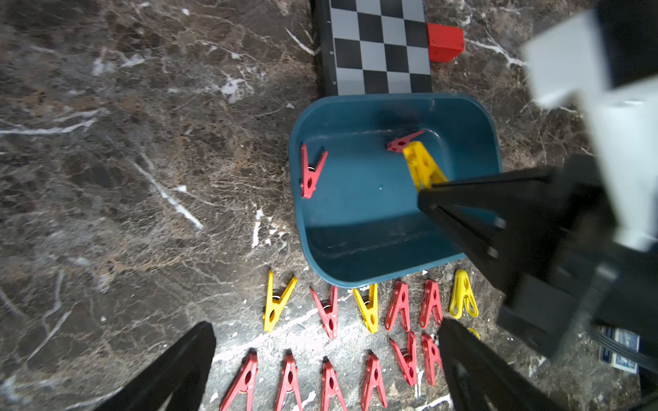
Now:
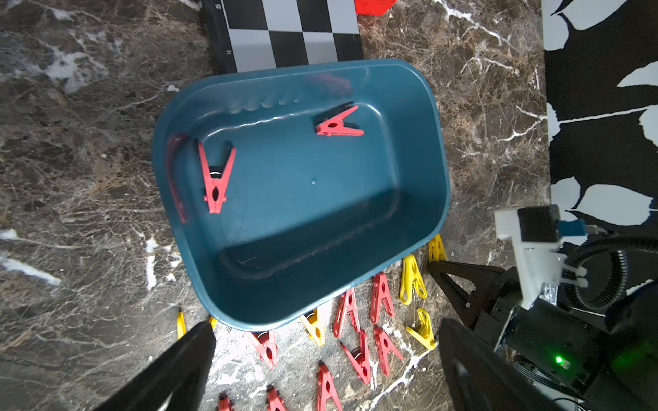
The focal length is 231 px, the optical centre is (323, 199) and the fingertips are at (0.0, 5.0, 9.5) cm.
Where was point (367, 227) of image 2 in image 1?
[423, 234]
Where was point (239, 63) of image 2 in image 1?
[339, 90]
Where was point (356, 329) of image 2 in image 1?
[406, 329]
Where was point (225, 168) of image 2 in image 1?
[317, 165]
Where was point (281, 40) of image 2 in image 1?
[371, 76]
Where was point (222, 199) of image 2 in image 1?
[313, 188]
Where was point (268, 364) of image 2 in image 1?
[328, 335]
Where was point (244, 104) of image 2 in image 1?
[339, 119]
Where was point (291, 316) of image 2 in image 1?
[358, 284]
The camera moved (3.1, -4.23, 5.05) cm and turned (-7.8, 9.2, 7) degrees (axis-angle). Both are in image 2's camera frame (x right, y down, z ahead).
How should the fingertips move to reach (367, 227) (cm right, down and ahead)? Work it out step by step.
Match in image 1: (423, 234)
Lens distortion: small
Corrected for the turn = (423, 234) rotated by (7.8, -9.2, -7) degrees = (382, 192)
Disparity in y = 192 − 227 = -35 px
Pixels from centre = 192 − 199 = -7 px
Depth = (focal length × move down − pixels from centre × move ahead) / disparity = (231 × (-4.23) − (-7) × 5.05) / (-35) = (-977.13 − (-35.35)) / (-35) = -941.78 / (-35) = 26.9 cm
Right of the camera ≈ 5.1 cm
Down from the camera ≈ 3.1 cm
From the fingertips = (right, down, depth) − fingertips = (5.1, 3.1, 26.9) − (0.0, 5.0, 9.5) = (5.1, -1.9, 17.4) cm
Between the fingers? no
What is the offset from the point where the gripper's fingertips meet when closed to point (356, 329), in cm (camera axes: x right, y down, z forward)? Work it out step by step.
Match in image 1: (406, 329)
Lens distortion: small
Corrected for the turn = (406, 329) rotated by (7.8, -9.2, -7) degrees = (374, 278)
Disparity in y = 278 − 329 = -51 px
Pixels from centre = 278 − 199 = 79 px
Depth = (focal length × move down − pixels from centre × move ahead) / disparity = (231 × (-4.23) − 79 × 5.05) / (-51) = (-977.13 − 398.95) / (-51) = -1376.08 / (-51) = 27.0 cm
Right of the camera ≈ 4.0 cm
Down from the camera ≈ 14.2 cm
From the fingertips = (right, down, depth) − fingertips = (4.0, 14.2, 27.0) − (0.0, 5.0, 9.5) = (4.0, 9.2, 17.5) cm
Between the fingers? no
